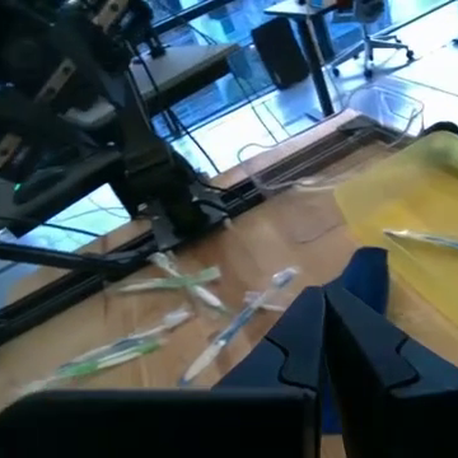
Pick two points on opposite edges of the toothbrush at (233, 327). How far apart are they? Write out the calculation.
Real span ~ 19.6 cm
Endpoints: (178, 383), (293, 268)
Apparent span = sqrt((293 - 178)**2 + (383 - 268)**2) = 163 px
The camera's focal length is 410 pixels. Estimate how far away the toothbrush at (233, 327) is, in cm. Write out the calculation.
Depth = focal length * real span / apparent span = 410 * 19.6 / 163 = 49.3 cm
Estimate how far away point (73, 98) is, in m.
0.329
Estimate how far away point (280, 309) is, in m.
0.498
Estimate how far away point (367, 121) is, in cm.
78.5
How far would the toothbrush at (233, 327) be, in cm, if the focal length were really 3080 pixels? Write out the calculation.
Depth = focal length * real span / apparent span = 3080 * 19.6 / 163 = 370.4 cm
